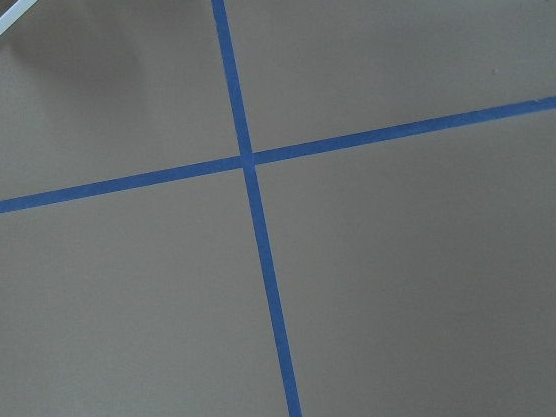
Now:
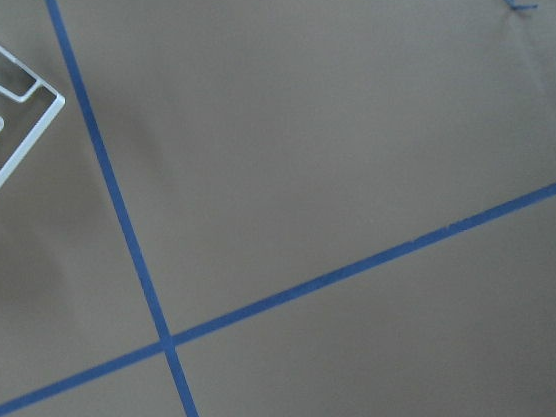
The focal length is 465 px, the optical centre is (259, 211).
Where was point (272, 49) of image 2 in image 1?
out of view
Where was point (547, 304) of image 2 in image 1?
out of view
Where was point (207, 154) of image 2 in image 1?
out of view
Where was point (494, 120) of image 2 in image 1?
out of view
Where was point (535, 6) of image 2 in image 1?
out of view
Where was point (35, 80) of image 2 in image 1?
out of view
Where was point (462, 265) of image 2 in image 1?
out of view
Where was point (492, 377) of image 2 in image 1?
out of view
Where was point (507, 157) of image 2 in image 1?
out of view
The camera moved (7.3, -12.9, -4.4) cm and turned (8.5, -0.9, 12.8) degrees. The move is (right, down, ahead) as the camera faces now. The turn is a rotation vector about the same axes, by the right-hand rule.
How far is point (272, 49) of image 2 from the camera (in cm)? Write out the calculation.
In image 1: out of view, so can't triangulate
Depth by eye ~ 45.2 cm
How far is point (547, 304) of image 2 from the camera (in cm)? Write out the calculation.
In image 1: out of view, so can't triangulate
Depth by eye ~ 41.0 cm
